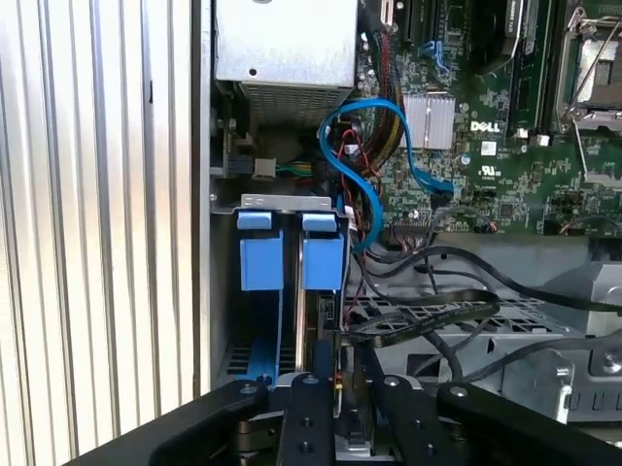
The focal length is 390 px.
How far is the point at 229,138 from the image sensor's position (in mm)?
202

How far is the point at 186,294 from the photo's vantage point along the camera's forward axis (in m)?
0.348

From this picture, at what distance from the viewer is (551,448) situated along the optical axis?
0.075m

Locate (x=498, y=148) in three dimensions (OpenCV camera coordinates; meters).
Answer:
(0.164, -0.079, 0.334)

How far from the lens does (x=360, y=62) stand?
0.956 feet

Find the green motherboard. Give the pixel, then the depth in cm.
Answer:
[504,147], 33.4 cm

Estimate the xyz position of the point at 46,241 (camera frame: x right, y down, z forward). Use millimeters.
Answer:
(-229, 3, 330)

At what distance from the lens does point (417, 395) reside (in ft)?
0.322

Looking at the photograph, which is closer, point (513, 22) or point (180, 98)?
point (513, 22)

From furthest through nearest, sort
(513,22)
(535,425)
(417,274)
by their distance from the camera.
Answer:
(417,274)
(513,22)
(535,425)

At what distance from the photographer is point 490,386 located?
276mm

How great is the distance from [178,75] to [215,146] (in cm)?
17.2

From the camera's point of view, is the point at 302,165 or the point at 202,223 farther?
the point at 302,165

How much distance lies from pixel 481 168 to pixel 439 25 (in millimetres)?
124

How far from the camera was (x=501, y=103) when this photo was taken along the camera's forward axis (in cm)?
32.6

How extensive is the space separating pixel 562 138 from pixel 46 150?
44.6 centimetres

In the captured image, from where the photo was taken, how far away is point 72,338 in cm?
34.4

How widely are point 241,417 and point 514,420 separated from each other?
0.063 m

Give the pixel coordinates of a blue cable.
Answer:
(373, 207)
